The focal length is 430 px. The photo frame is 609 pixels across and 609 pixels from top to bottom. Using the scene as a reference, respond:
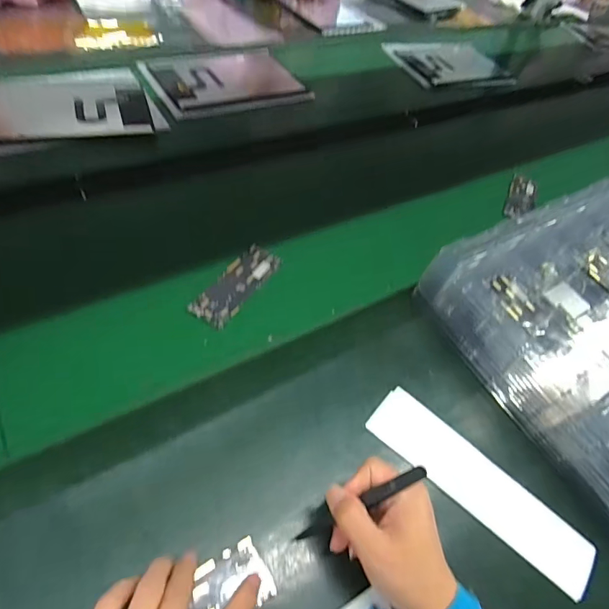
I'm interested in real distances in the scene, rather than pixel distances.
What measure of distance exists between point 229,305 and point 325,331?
0.358ft

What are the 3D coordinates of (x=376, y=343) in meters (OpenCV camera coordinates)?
(0.079, 0.043, 0.466)

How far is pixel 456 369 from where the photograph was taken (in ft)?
1.504

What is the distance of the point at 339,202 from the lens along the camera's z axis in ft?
2.638

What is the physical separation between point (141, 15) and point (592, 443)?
3.669 feet

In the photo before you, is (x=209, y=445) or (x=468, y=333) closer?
(x=209, y=445)

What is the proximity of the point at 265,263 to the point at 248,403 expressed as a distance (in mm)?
183

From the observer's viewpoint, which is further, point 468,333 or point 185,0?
point 185,0

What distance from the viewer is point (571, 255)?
49.8 centimetres

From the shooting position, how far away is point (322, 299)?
49.2 cm

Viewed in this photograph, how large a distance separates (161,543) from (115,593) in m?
0.064

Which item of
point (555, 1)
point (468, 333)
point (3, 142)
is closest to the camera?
point (468, 333)

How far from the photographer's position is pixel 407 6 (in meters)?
1.210

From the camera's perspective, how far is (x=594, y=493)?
381 millimetres

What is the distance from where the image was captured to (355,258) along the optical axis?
0.531 m

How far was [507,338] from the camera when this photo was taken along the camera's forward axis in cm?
41.3

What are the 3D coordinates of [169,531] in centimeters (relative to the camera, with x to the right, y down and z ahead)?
(-10.4, 17.6, 33.0)

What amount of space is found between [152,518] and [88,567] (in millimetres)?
50

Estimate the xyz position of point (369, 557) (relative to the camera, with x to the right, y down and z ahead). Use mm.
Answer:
(44, 169, 282)

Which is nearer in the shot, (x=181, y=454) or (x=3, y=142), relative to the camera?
(x=181, y=454)

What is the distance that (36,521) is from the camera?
1.030 feet

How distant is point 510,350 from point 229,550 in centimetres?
30.8

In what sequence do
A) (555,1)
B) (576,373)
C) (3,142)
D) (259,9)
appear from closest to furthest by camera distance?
(576,373)
(3,142)
(259,9)
(555,1)
